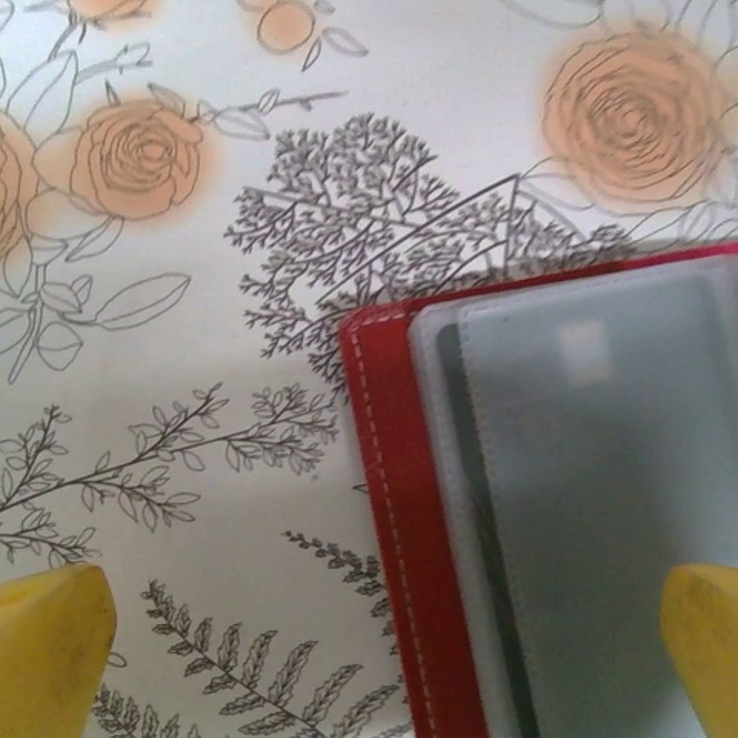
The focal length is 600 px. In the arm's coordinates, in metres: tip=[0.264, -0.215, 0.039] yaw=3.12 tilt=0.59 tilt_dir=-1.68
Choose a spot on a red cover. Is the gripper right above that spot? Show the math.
Red cover: at (400, 472)
Where the gripper would land: (402, 565)
Error right in the picture ≈ 0.000 m
Error up in the picture ≈ 0.017 m
Picture right, in the arm's axes = (cos(yaw), sin(yaw)) = (cos(3.12), sin(3.12)) = (-1.000, 0.022)
Picture up, in the arm's axes = (-sin(yaw), cos(yaw)) = (-0.022, -1.000)
Move = error right * picture right + error up * picture up = 0.000 * (-1.000, 0.022) + 0.017 * (-0.022, -1.000) = (0.000, -0.017) m
New position = tip + move = (0.264, -0.215) + (0.000, -0.017) = (0.264, -0.232) m
Length of the move = sqrt(0.000^2 + (-0.017)^2) = 0.017 m
Lined up (within 0.02 m)? 0.017 < 0.02, so yes
